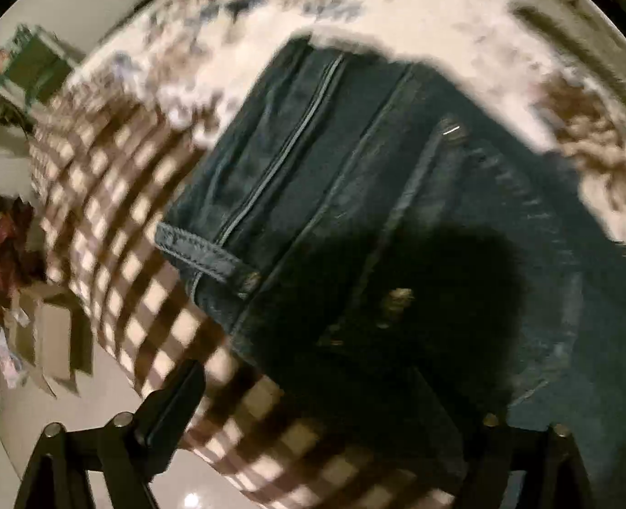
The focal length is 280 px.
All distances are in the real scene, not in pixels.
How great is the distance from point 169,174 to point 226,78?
80mm

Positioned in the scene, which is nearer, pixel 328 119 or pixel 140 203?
pixel 328 119

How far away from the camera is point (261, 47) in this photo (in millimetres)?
168

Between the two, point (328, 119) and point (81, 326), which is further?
point (81, 326)

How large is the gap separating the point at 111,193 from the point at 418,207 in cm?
20.6

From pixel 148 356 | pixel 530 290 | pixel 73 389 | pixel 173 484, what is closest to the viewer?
pixel 530 290

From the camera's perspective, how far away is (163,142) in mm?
167

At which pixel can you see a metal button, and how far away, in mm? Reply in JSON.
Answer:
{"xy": [400, 299], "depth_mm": 112}

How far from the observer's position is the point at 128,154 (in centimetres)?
17.2

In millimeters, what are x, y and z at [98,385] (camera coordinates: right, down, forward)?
(-746, 434, 678)

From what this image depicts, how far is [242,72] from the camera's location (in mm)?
162

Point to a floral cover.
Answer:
[256, 41]

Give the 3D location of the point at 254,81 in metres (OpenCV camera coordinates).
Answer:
(-0.037, -0.116, 0.158)

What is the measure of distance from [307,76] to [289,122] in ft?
0.115

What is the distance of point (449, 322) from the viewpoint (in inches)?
4.19

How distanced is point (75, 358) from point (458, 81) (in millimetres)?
1163

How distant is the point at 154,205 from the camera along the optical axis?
0.156m

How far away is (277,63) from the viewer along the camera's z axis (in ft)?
0.466

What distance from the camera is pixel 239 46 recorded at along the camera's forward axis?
0.568ft

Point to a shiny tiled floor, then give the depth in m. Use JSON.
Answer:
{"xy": [192, 502], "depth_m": 0.531}
